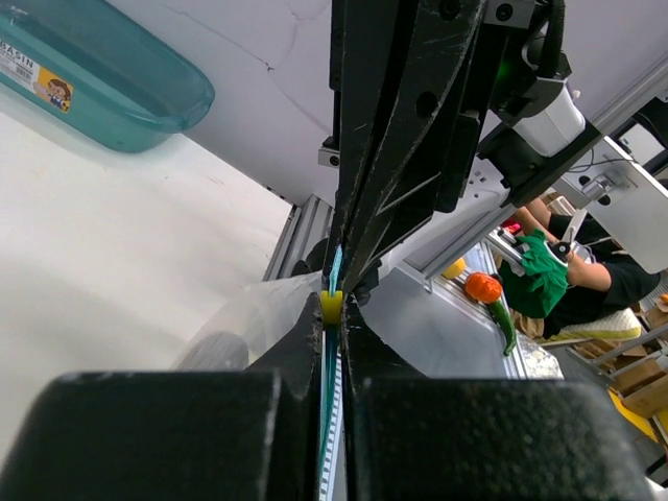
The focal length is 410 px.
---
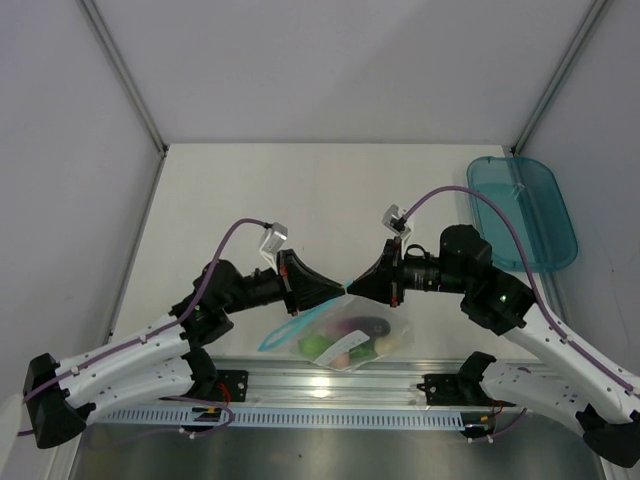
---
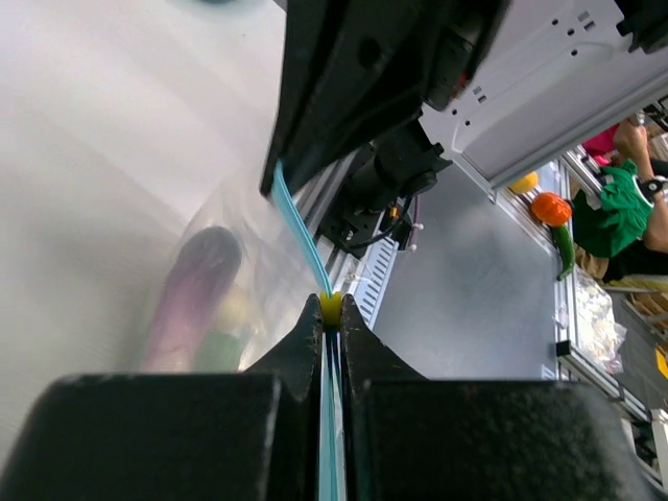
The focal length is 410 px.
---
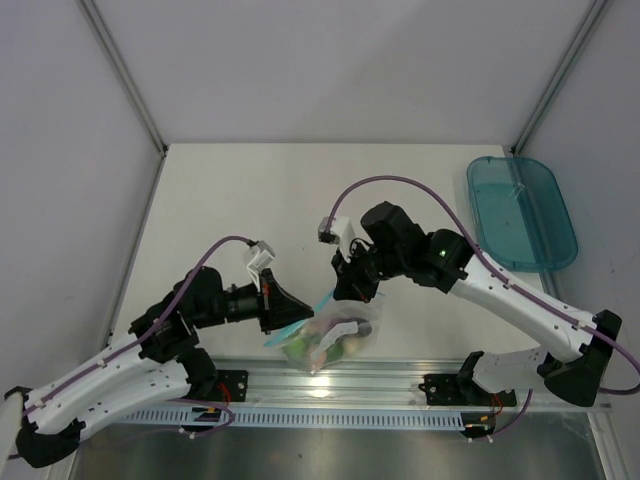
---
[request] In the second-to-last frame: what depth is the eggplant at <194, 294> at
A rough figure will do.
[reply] 0.37 m from the camera.
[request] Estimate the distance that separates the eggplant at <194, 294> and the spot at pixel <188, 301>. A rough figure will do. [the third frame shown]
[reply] It's about 0.01 m.
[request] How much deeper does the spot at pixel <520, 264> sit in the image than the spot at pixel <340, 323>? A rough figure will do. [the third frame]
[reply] I'd say 0.66 m.
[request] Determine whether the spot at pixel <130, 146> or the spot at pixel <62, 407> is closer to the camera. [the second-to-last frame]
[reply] It looks like the spot at pixel <62, 407> is nearer.
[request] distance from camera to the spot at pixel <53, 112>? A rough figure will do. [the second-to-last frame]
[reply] About 0.37 m.
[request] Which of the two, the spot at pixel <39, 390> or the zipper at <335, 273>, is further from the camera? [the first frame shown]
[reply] The spot at pixel <39, 390>, it's more distant.
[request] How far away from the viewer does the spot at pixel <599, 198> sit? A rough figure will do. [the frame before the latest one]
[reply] About 1.23 m from the camera.
